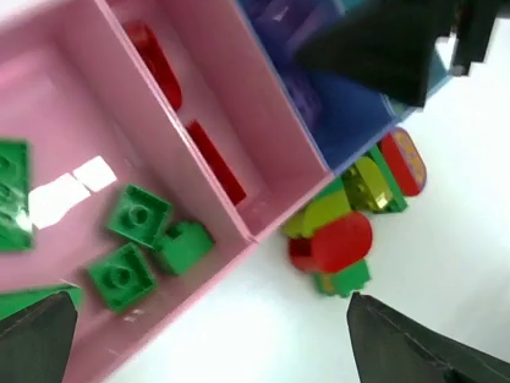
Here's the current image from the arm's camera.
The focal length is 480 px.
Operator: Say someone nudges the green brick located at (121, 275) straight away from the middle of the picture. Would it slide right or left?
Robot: Left.
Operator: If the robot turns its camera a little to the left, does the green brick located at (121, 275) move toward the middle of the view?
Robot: Yes.
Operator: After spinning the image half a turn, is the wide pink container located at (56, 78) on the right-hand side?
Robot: Yes.
